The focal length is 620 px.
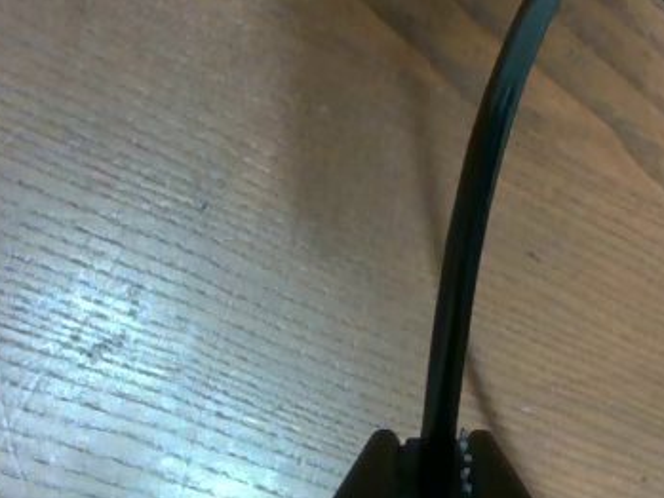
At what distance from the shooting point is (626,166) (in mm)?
189

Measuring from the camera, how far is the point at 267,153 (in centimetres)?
17.9

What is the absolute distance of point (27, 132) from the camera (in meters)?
0.173

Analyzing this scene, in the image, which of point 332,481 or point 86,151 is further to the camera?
point 332,481

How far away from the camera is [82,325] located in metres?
0.185

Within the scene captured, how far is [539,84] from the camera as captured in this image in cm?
18.1

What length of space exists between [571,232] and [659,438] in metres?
0.089

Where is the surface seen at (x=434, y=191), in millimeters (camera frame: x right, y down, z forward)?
(31, -18, 185)

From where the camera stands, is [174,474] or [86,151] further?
[174,474]

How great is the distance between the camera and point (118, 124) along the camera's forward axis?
6.88 inches

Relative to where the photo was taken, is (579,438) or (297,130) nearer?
(297,130)

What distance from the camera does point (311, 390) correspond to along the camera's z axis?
19.5cm

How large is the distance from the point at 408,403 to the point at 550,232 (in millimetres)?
72

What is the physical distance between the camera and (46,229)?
17.9 cm

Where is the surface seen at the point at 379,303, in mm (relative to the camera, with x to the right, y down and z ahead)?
(15, 17, 191)

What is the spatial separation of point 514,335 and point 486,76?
3.28 inches

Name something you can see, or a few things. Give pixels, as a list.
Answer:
- thin black cable (476, 191)

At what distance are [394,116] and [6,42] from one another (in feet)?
0.329
